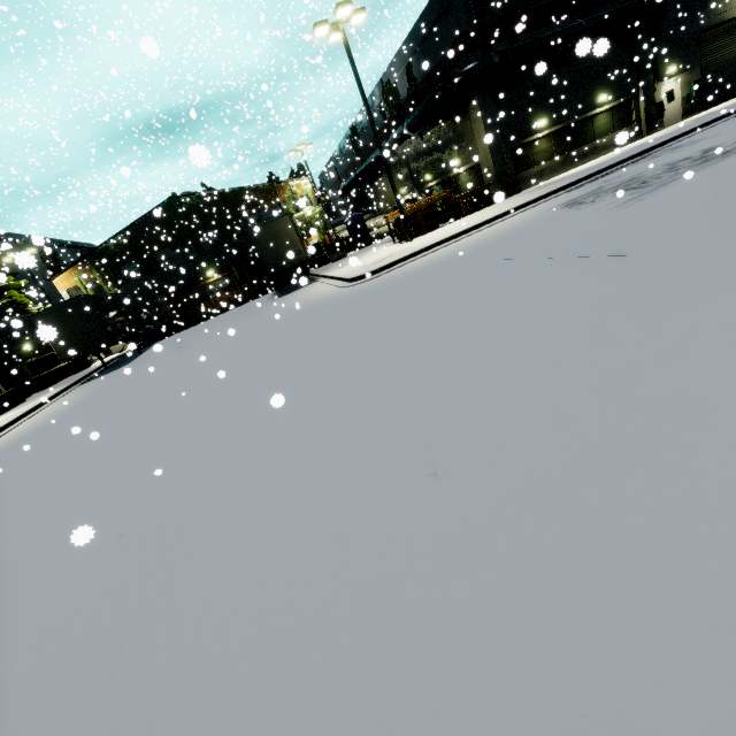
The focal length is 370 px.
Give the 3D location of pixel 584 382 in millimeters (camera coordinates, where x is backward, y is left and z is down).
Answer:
(-3402, -2004, 133)

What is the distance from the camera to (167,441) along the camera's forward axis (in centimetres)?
640

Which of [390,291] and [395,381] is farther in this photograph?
[390,291]

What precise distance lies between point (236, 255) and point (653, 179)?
31990mm

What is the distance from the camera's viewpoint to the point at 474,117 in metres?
20.9

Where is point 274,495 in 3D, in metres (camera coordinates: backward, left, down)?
(-3.65, 0.93, 1.26)

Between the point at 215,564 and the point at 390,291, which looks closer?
the point at 215,564

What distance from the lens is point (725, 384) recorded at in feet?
8.96

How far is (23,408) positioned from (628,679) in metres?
24.5

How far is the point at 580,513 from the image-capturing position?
2.23 m

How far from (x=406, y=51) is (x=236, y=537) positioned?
1157 inches

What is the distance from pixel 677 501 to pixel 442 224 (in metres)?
23.7

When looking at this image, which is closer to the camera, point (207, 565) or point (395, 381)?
point (207, 565)

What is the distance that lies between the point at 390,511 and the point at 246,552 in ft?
4.16

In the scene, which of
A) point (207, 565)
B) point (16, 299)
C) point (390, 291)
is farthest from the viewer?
point (16, 299)

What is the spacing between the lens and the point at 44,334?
3.38 meters

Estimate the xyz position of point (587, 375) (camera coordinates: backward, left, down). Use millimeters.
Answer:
(-3480, -2072, 71)

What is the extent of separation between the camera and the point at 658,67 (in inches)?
893

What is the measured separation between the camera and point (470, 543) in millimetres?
2344

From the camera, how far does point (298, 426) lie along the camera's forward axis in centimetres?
488

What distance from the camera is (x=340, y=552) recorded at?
2672 millimetres

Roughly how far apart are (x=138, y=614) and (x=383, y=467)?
7.40 ft

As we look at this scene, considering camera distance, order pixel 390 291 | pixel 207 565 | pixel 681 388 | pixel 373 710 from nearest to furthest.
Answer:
pixel 373 710
pixel 681 388
pixel 207 565
pixel 390 291
